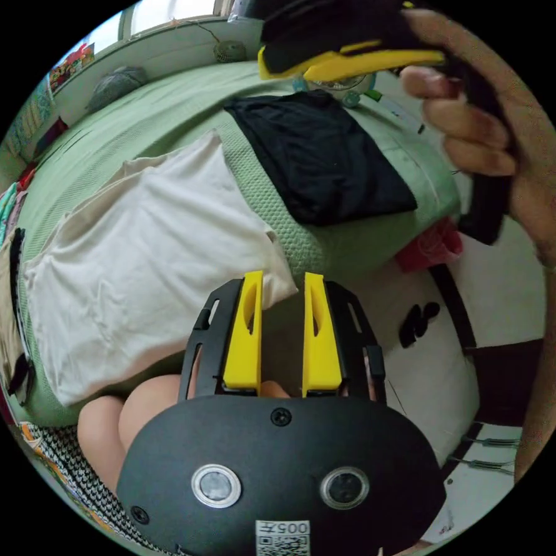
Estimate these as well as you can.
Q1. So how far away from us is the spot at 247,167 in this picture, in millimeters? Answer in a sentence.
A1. That's 230mm.

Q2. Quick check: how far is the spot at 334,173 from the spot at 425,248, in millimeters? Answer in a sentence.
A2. It comes to 665mm.

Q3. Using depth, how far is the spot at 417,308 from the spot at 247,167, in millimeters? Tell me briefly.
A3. About 1028mm.

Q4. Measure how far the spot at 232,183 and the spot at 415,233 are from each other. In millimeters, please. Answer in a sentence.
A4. My estimate is 367mm.

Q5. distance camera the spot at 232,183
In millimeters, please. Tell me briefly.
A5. 214mm, roughly.

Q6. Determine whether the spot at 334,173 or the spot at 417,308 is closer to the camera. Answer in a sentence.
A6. The spot at 334,173 is nearer the lens.

